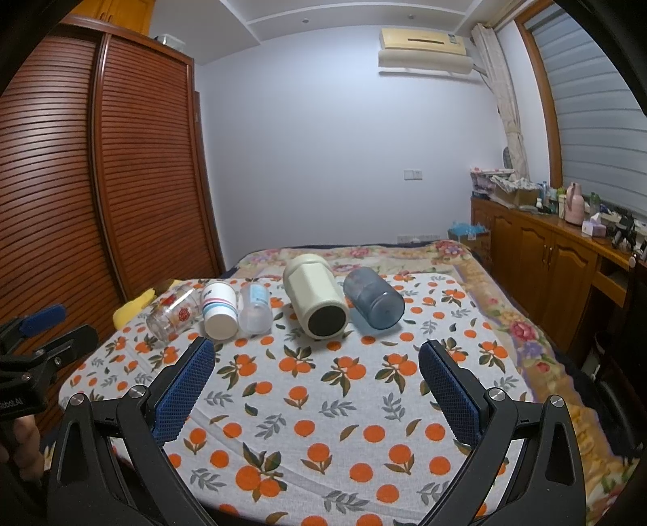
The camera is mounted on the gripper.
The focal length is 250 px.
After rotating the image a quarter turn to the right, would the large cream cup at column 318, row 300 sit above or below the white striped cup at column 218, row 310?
Below
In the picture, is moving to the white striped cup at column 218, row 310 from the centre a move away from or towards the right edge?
Away from
